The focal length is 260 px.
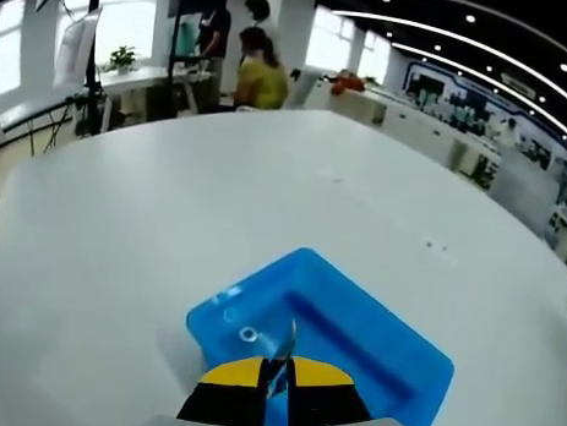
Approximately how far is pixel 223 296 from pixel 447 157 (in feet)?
8.117

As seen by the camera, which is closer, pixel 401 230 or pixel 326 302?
pixel 326 302

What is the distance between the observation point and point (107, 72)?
2143 millimetres

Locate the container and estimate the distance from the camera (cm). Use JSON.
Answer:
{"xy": [394, 366], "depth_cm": 17.3}

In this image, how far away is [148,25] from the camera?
9.060ft

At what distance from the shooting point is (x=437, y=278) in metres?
0.296

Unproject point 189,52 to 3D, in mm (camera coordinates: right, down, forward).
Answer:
(-587, -1047, 1353)

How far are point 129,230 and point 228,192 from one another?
0.502ft

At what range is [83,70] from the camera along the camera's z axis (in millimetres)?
439

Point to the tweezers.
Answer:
[284, 348]

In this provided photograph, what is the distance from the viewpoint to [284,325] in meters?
0.207

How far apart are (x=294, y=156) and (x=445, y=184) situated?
1.423ft

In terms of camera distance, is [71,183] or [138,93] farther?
[138,93]

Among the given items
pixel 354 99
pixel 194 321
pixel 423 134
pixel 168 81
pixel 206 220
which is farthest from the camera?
pixel 354 99

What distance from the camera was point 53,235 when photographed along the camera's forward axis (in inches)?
9.11

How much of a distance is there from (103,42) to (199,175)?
4.001m

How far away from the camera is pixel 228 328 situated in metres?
0.185

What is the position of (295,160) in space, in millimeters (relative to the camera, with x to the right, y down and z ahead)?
(25, -104, 510)

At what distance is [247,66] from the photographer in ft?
5.023
